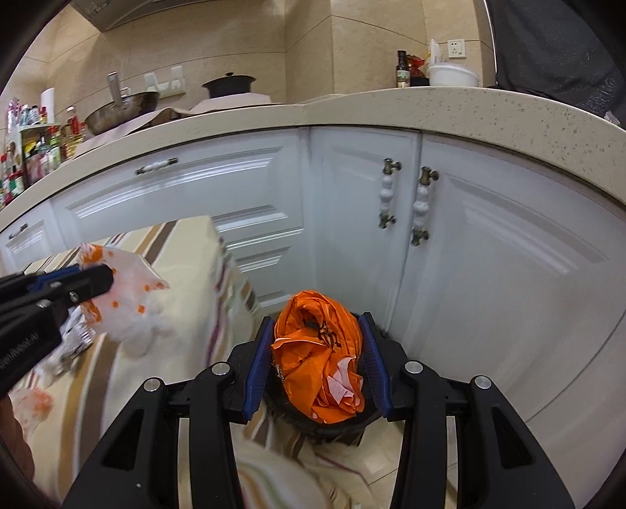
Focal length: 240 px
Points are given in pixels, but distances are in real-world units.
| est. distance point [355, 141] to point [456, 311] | 364 mm. |
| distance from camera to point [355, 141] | 434 mm. |
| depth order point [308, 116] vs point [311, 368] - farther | Point [308, 116]. |
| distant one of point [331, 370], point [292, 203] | Point [292, 203]. |
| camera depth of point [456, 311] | 311 mm. |
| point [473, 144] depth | 212 mm. |
